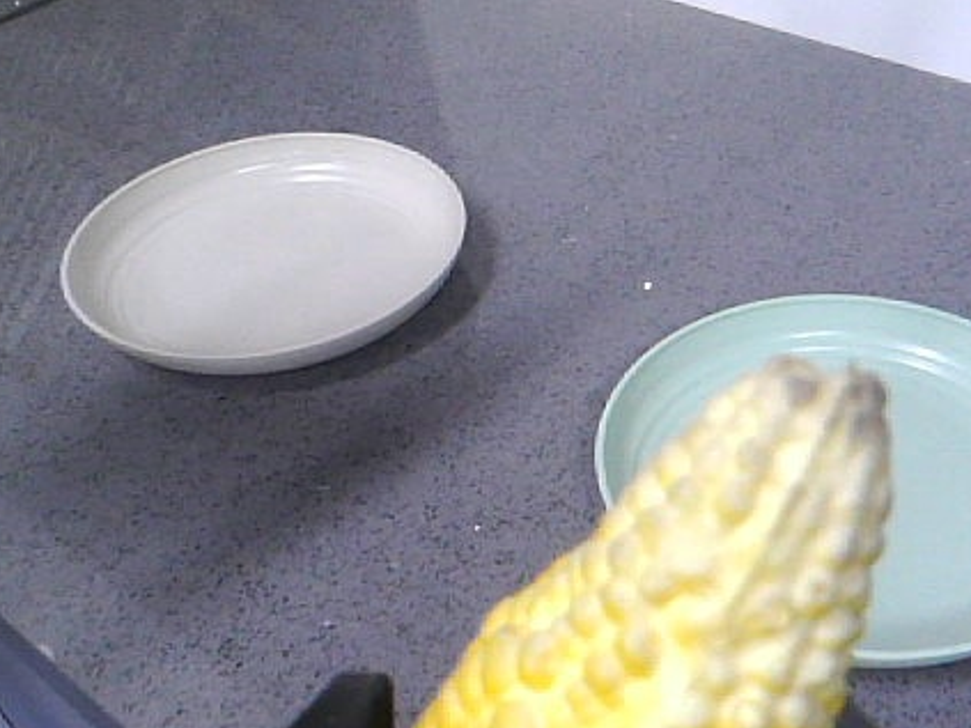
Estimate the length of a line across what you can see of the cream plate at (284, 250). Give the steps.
Physical size: about 19.8 cm
Edge pixels: (65, 287), (464, 220)
Size in the image = sqrt((464 - 65)^2 + (287 - 220)^2) = 405 px
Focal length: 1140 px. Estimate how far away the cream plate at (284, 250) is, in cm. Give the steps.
Distance from the camera = focal length * physical size / size in the image = 1140 * 19.8 / 405 = 55.7 cm
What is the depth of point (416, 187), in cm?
61.3
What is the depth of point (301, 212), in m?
0.627
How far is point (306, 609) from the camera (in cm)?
43.5
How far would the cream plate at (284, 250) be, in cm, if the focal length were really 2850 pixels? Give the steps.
Distance from the camera = focal length * physical size / size in the image = 2850 * 19.8 / 405 = 139.3 cm
